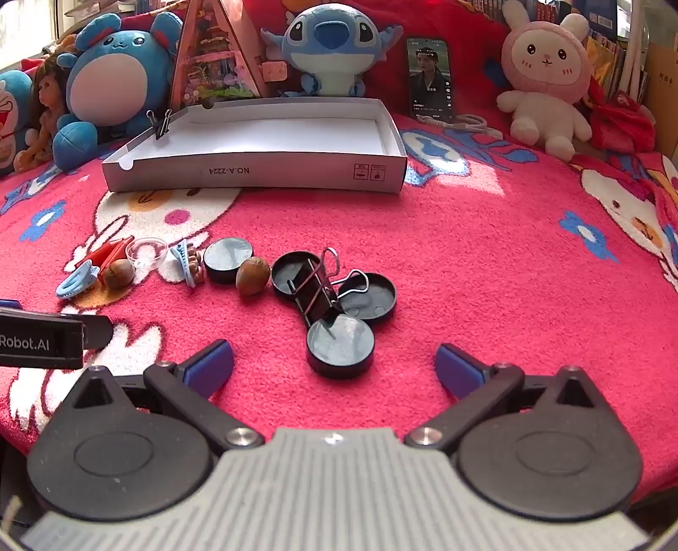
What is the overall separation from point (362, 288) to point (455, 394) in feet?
0.272

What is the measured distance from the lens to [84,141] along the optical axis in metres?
0.322

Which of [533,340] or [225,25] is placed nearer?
[533,340]

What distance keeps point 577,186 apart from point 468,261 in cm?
27.3

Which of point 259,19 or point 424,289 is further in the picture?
point 259,19

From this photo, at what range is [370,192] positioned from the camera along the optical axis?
26.6 cm

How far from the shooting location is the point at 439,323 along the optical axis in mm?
167

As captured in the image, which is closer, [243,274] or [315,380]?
[315,380]

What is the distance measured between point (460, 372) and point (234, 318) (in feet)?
0.389

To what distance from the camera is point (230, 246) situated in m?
0.196

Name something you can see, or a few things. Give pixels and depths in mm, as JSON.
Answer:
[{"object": "black binder clip", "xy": [316, 292], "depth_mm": 161}, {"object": "triangular toy house", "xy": [212, 54], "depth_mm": 378}, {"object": "phone", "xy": [429, 78], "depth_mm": 441}]

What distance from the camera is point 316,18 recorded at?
1.102 ft

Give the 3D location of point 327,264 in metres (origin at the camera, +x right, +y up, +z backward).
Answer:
(-0.005, 0.003, -0.199)

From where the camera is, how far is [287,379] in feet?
0.459

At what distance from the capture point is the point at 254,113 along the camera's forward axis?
16.39 inches

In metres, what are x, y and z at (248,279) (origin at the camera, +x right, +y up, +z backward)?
(-0.048, -0.006, -0.173)

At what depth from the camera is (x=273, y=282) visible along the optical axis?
0.179m

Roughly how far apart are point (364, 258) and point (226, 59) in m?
0.404
